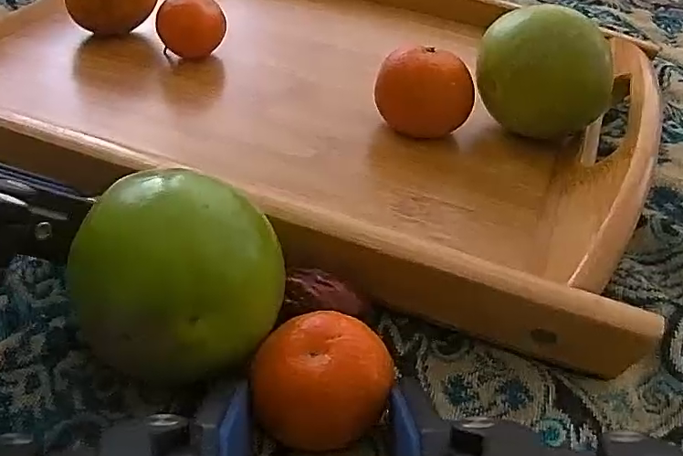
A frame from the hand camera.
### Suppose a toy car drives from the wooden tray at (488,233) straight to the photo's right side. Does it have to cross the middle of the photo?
no

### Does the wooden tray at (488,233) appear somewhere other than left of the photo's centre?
yes

